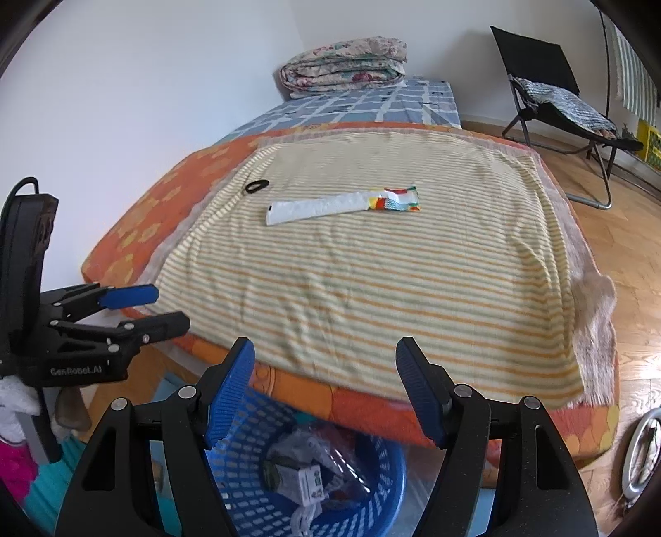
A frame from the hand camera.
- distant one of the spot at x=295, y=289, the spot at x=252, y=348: the spot at x=295, y=289
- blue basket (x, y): x=372, y=488
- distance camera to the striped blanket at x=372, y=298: 0.227 m
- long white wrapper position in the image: x=343, y=207
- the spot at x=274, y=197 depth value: 0.373 m
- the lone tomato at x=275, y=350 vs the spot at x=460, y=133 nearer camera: not in this picture
